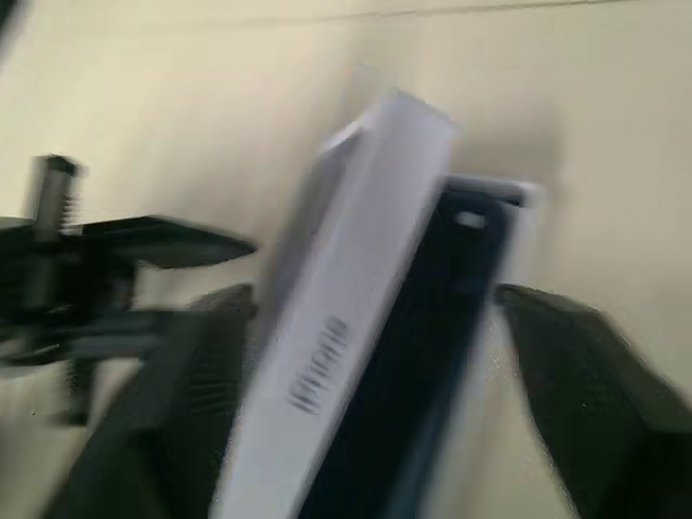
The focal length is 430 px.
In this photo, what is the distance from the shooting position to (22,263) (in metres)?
0.151

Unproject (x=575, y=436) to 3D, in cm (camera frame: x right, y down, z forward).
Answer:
(3.9, 2.9, 7.0)

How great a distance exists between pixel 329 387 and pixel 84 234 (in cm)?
11.8

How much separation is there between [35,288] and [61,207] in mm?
32

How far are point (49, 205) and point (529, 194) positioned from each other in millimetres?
179

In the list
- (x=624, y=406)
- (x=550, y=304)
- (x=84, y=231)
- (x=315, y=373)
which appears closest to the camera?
(x=624, y=406)

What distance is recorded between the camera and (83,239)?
166 mm

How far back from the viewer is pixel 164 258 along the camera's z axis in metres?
0.184

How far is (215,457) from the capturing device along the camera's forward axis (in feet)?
0.238

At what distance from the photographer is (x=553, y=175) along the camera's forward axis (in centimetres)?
17.0

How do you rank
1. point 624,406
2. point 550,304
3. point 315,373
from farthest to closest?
point 315,373 > point 550,304 > point 624,406

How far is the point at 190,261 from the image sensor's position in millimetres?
193

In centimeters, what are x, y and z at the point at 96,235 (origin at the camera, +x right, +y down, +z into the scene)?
(-9.8, -1.0, 17.0)

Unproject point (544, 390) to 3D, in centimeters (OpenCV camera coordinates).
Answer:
(3.8, 2.5, 7.9)

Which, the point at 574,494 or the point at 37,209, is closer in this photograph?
the point at 574,494

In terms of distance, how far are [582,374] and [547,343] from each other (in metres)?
0.010

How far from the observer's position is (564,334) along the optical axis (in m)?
0.074

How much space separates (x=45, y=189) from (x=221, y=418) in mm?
136

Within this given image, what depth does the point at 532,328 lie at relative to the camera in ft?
0.277

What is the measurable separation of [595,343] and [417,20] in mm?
222

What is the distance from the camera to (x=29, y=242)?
15.2 cm

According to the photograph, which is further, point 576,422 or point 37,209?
point 37,209

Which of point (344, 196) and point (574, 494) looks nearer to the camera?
point (574, 494)
